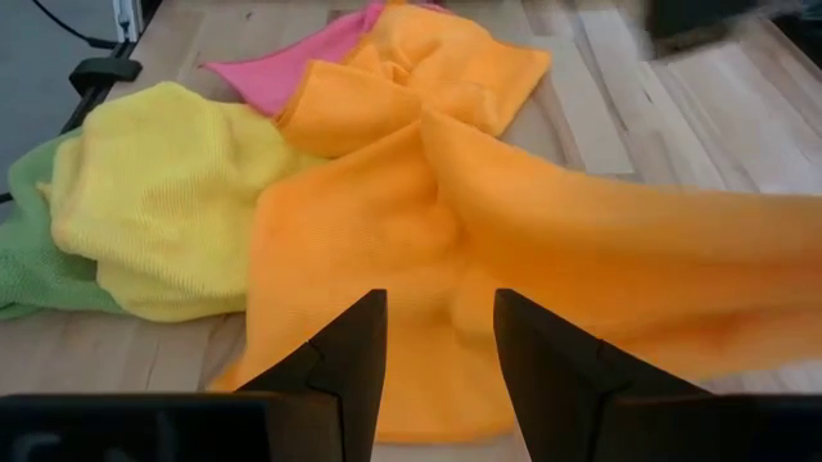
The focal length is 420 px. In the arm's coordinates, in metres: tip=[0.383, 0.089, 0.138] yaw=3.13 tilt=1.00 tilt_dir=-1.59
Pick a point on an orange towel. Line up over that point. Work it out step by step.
Orange towel: at (389, 213)
Going straight down, the gripper lands at: (425, 426)
Error right in the picture ≈ -0.022 m
Error up in the picture ≈ 0.123 m
Picture right, in the arm's axes = (cos(yaw), sin(yaw)) = (cos(3.13), sin(3.13)) = (-1.000, 0.012)
Picture up, in the arm's axes = (-sin(yaw), cos(yaw)) = (-0.012, -1.000)
Move = error right · picture right + error up · picture up = -0.022 · (-1.000, 0.012) + 0.123 · (-0.012, -1.000) = (0.021, -0.123) m
Goal = tip + move = (0.383, 0.089) + (0.021, -0.123) = (0.404, -0.034) m
Distance to move = √(0.021² + (-0.123)²) = 0.125 m
Already lined up (within 0.02 m)? 0.125 ≥ 0.02, so no
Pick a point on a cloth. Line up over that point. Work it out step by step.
Cloth: at (167, 168)
Going straight down, the gripper lands at: (425, 426)
Error right in the picture ≈ -0.163 m
Error up in the picture ≈ 0.138 m
Picture right, in the arm's axes = (cos(yaw), sin(yaw)) = (cos(3.13), sin(3.13)) = (-1.000, 0.012)
Picture up, in the arm's axes = (-sin(yaw), cos(yaw)) = (-0.012, -1.000)
Move = error right · picture right + error up · picture up = -0.163 · (-1.000, 0.012) + 0.138 · (-0.012, -1.000) = (0.161, -0.140) m
Goal = tip + move = (0.383, 0.089) + (0.161, -0.140) = (0.544, -0.051) m
Distance to move = √(0.161² + (-0.140)²) = 0.213 m
Already lined up (within 0.02 m)? 0.213 ≥ 0.02, so no
